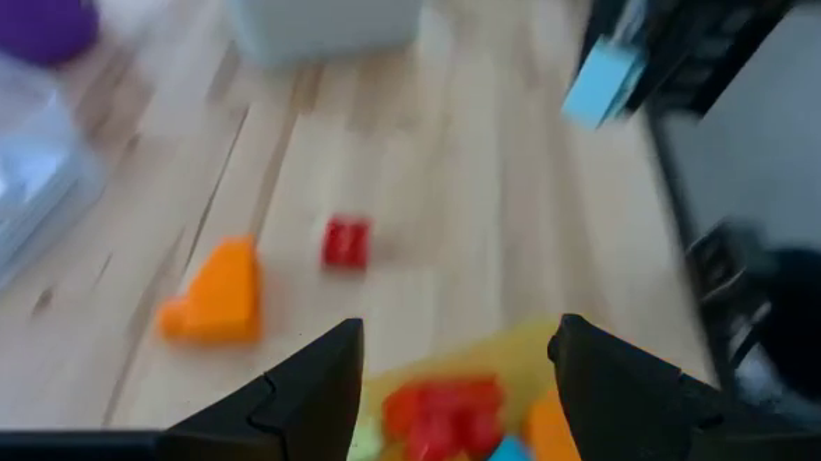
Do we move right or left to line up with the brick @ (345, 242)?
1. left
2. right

1

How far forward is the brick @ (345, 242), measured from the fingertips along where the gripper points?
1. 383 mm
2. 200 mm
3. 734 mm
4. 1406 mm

2

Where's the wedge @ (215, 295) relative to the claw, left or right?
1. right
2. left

2

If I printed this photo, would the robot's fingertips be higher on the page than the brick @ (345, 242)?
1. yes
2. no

2

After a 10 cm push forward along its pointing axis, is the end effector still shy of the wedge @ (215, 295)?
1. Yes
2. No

1

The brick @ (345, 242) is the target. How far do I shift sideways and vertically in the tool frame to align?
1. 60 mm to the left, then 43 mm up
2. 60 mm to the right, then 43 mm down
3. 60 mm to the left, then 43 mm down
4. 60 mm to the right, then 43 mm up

3

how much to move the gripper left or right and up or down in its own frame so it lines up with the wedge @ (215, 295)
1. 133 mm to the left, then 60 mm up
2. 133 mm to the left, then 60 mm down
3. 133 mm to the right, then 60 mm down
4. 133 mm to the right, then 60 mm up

2

